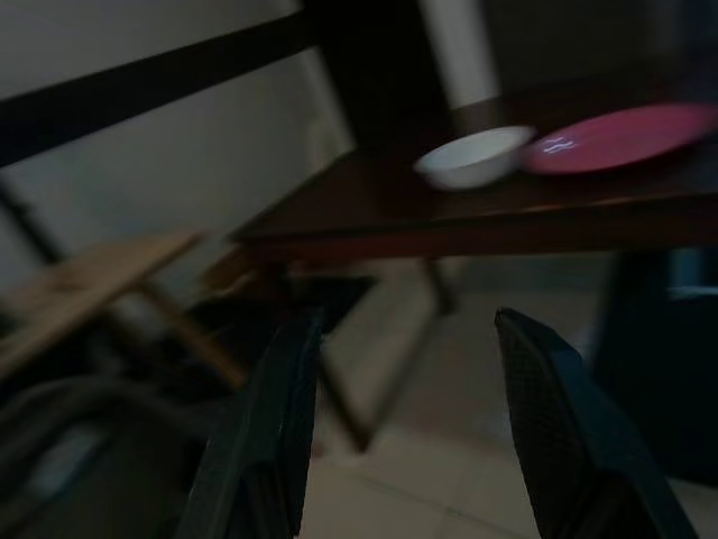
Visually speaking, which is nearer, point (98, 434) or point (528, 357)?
point (528, 357)

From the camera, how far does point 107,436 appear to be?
0.971 meters

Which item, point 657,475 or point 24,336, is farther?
point 24,336

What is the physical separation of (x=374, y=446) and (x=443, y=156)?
75.6cm

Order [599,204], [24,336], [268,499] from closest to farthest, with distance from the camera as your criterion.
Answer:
1. [268,499]
2. [599,204]
3. [24,336]

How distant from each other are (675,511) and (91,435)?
1131 mm

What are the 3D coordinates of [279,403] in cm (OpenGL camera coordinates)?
(-1.2, -2.1, -6.9)

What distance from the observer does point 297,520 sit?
0.080m

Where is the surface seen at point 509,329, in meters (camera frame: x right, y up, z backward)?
(0.032, -0.014, -0.098)

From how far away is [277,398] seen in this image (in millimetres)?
70

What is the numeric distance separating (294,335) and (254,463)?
0.092 feet

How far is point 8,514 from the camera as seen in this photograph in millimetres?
877

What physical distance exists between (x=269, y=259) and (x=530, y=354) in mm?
785

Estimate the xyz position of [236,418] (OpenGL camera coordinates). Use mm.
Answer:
(-18, -23, -67)

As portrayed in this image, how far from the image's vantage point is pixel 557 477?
72 mm

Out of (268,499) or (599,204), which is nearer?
(268,499)

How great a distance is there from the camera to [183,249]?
36.33 inches

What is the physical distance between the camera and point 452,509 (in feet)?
2.984

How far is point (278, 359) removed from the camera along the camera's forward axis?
0.256 ft

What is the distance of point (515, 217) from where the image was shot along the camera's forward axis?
0.525 metres

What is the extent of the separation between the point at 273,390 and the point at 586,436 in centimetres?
4.8

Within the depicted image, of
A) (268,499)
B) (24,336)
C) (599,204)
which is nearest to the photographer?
(268,499)

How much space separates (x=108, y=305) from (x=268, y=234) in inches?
12.53
